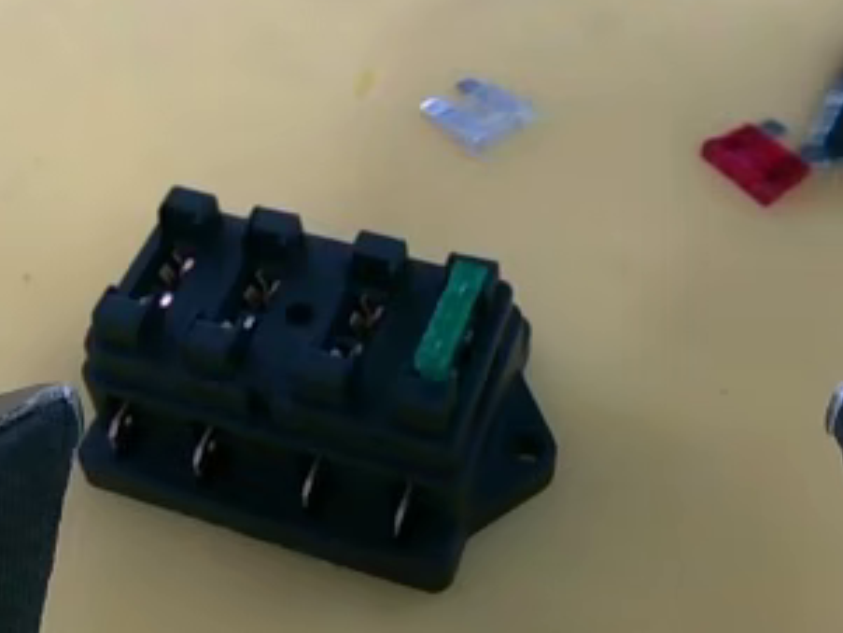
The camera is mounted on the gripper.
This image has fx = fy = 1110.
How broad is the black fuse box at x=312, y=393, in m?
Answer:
My estimate is 0.049 meters.
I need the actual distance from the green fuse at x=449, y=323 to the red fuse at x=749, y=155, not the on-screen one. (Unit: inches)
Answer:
My estimate is 4.0 inches.
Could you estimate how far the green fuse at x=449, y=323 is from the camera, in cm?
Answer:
Around 15.6 centimeters.
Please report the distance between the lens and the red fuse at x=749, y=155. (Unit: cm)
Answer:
22.3 centimeters, roughly.
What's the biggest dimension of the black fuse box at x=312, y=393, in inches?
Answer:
It's 3.0 inches long.
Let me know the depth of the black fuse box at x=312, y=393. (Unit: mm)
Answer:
Close to 158 millimeters.
